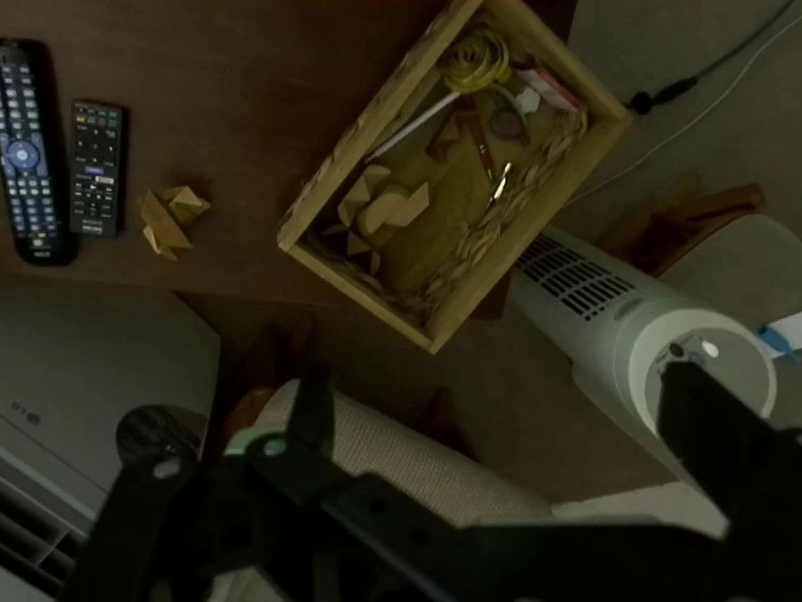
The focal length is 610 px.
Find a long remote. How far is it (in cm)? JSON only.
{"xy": [14, 59], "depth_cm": 55.1}
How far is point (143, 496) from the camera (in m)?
0.099
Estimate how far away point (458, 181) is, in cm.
67.1
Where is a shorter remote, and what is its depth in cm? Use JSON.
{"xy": [96, 218], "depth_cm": 61.7}
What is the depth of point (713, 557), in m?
0.081
